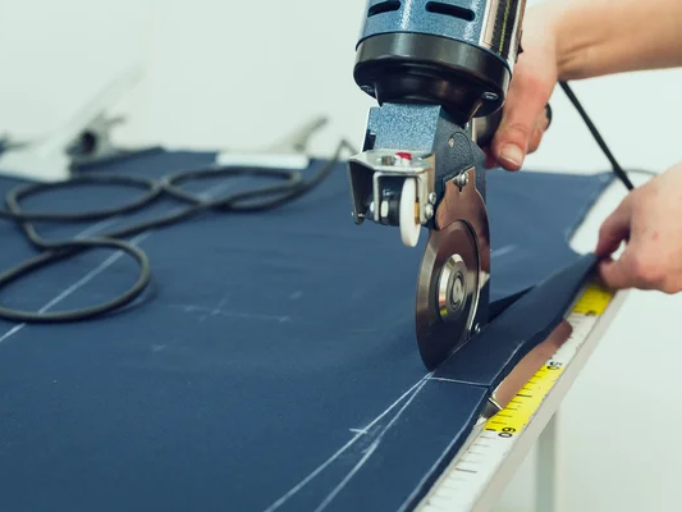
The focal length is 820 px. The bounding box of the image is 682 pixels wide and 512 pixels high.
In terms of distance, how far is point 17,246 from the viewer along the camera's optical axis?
93 centimetres

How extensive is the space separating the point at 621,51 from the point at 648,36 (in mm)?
29

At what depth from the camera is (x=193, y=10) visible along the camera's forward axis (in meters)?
1.72

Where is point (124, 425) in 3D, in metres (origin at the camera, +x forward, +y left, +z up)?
(0.52, 0.14, -0.11)

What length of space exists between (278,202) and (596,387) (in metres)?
0.71

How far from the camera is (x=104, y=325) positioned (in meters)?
0.70

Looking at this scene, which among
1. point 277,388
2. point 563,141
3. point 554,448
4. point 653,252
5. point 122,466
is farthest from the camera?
point 563,141

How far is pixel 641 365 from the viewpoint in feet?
4.61

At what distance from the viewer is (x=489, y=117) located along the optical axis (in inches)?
26.4

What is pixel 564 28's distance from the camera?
78 centimetres

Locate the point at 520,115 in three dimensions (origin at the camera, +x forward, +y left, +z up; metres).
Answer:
(0.69, -0.15, 0.12)

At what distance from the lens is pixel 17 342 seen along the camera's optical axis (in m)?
0.67

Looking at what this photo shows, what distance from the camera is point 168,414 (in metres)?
0.54

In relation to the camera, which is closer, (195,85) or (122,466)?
(122,466)

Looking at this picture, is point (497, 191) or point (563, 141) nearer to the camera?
point (497, 191)

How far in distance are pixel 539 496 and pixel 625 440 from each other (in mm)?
405

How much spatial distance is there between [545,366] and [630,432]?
852 millimetres

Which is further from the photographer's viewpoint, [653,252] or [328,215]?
[328,215]

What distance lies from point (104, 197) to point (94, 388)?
592 millimetres

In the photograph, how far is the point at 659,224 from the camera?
2.34 ft

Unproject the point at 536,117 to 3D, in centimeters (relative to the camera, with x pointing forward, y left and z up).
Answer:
(71, -17, 12)

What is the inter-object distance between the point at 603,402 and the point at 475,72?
3.35ft

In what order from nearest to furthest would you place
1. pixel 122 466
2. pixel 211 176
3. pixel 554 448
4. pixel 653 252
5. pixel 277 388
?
pixel 122 466, pixel 277 388, pixel 653 252, pixel 554 448, pixel 211 176
